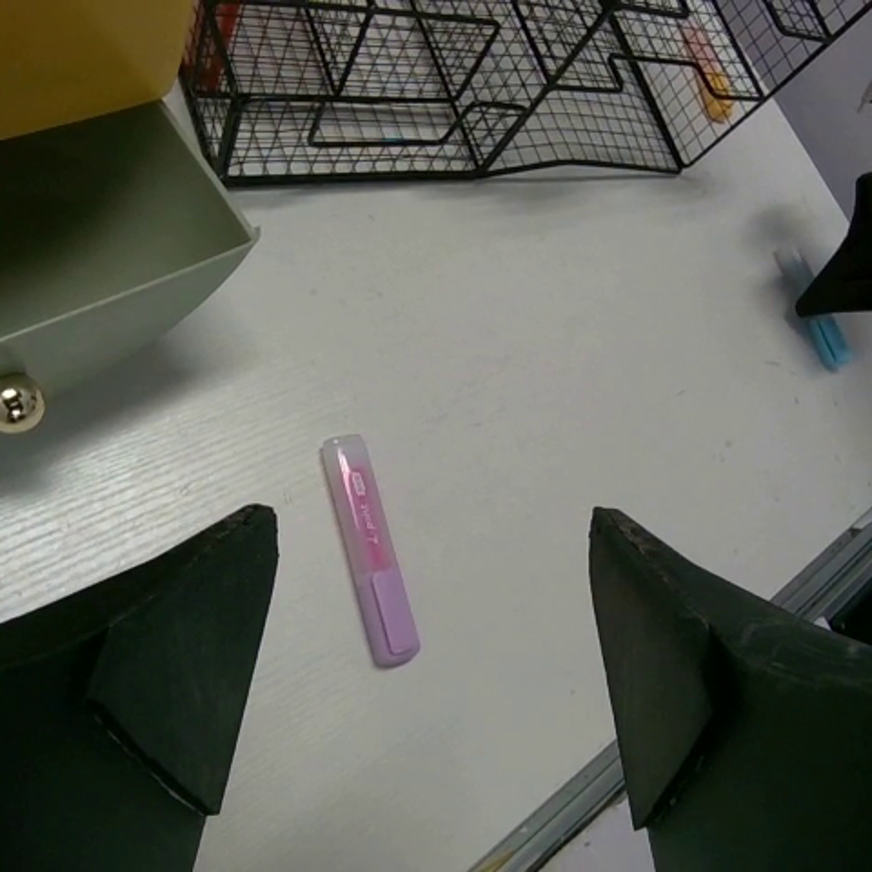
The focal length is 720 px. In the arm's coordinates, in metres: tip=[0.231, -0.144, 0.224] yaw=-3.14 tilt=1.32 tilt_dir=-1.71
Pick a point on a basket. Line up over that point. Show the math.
Basket: pixel (306, 89)
Where the gripper would land: (225, 640)
Offset right in the image ≈ 0.004 m
Offset up in the image ≈ 0.334 m
Image right, in the arm's axes = (cos(yaw), sin(yaw)) = (cos(-3.14), sin(-3.14)) = (-1.000, -0.002)
Image up, in the arm's axes = (-sin(yaw), cos(yaw)) = (0.002, -1.000)
Move = offset right × image right + offset up × image up = 0.004 × (-1.000, -0.002) + 0.334 × (0.002, -1.000) = (-0.003, -0.334) m
Goal = tip + move = (0.231, -0.144) + (-0.003, -0.334) = (0.228, -0.478) m
Length of the move = √((-0.003)² + (-0.334)²) = 0.334 m
Lined up to begin with (within 0.02 m)? 0.334 ≥ 0.02, so no
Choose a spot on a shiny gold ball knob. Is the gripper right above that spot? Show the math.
Shiny gold ball knob: pixel (9, 404)
Where the gripper would land: (225, 640)
Offset right in the image ≈ -0.099 m
Offset up in the image ≈ 0.069 m
Image right, in the arm's axes = (cos(yaw), sin(yaw)) = (cos(-3.14), sin(-3.14)) = (-1.000, -0.002)
Image up, in the arm's axes = (-sin(yaw), cos(yaw)) = (0.002, -1.000)
Move = offset right × image right + offset up × image up = -0.099 × (-1.000, -0.002) + 0.069 × (0.002, -1.000) = (0.099, -0.069) m
Goal = tip + move = (0.231, -0.144) + (0.099, -0.069) = (0.330, -0.213) m
Length of the move = √(0.099² + (-0.069)²) = 0.121 m
Lined up (within 0.02 m)? 0.121 ≥ 0.02, so no
